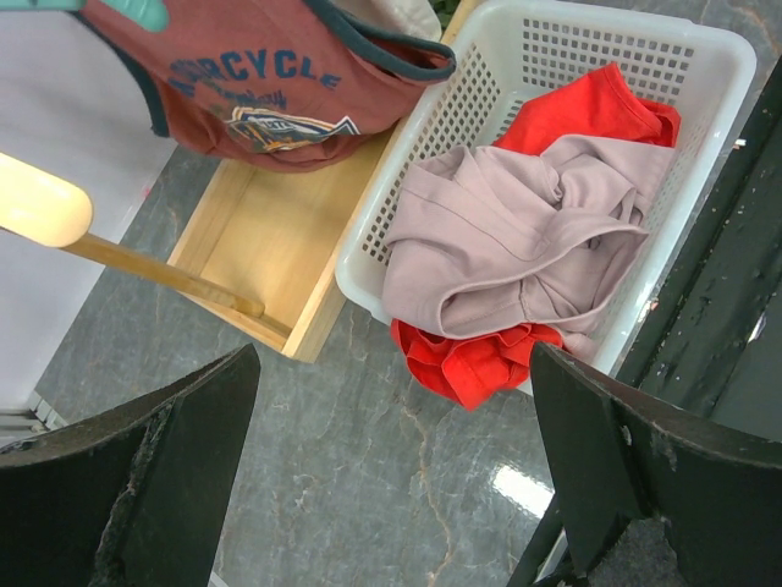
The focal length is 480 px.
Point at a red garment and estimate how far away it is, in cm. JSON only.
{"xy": [468, 369], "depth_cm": 37.3}
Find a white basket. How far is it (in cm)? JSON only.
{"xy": [519, 49], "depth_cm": 51.1}
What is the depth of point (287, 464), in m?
0.552
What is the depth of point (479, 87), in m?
0.527
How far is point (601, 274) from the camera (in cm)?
43.4
